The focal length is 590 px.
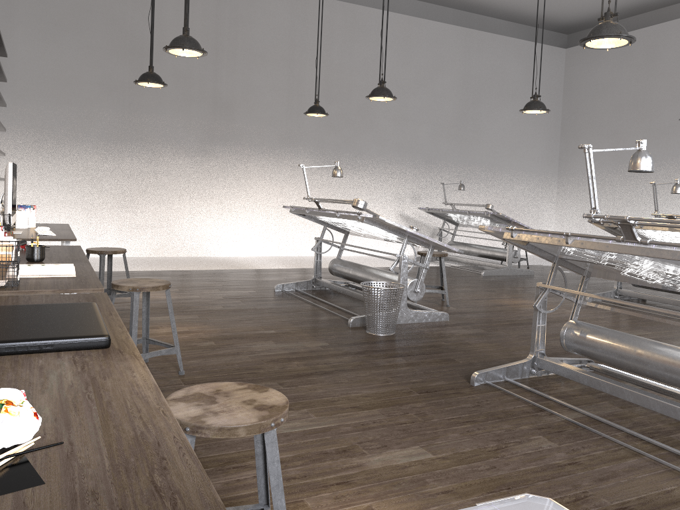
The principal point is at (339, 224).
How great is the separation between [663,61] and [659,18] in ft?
4.36

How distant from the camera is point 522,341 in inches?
177

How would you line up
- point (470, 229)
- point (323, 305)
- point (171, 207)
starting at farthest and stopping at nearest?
point (470, 229) > point (171, 207) > point (323, 305)

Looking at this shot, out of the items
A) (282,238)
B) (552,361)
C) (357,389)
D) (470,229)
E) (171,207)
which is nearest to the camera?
(357,389)

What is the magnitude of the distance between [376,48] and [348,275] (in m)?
5.69

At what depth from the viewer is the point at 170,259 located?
861cm

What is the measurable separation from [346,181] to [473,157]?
2.81 metres

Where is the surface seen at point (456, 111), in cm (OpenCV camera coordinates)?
(223, -215, 1123)

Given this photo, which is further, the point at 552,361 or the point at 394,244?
the point at 394,244

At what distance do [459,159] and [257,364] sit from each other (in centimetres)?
851

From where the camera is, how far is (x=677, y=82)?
10.2 metres

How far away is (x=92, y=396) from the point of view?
3.52 feet

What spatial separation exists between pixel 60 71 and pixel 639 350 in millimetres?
7957

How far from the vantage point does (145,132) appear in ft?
28.6

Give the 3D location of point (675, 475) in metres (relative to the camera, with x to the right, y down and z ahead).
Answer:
(1.33, 1.00, 2.34)

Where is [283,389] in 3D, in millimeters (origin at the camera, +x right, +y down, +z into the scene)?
(-304, 884, 3147)

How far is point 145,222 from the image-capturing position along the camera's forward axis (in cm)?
880

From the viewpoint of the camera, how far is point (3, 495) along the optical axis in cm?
72

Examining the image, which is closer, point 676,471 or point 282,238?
point 676,471

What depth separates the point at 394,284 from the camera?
5.22 meters

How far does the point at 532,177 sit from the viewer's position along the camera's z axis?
40.0 ft

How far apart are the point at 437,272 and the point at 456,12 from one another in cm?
596
